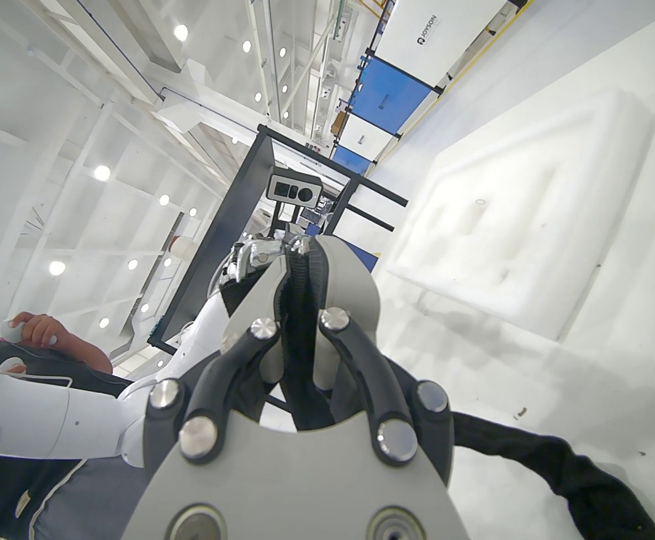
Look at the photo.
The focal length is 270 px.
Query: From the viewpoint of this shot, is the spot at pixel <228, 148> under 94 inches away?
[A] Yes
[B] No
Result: B
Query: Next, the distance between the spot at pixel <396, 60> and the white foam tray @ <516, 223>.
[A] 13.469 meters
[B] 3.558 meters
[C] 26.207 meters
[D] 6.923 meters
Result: B
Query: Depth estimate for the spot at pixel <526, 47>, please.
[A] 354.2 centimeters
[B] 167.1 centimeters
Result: B
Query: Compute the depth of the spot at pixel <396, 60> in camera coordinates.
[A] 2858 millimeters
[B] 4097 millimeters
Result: A
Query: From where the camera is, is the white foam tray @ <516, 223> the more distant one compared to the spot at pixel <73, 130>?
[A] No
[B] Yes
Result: A
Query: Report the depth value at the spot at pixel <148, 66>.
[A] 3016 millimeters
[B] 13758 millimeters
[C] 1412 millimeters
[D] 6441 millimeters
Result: A
